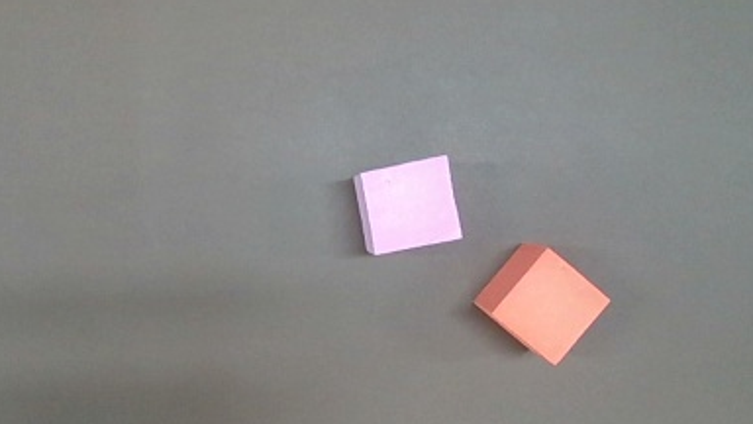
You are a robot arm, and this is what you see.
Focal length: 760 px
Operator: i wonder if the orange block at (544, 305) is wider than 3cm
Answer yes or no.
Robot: Yes.
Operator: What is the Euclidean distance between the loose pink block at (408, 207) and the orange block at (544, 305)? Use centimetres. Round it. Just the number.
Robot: 12
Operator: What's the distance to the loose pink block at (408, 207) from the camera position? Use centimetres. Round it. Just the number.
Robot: 54
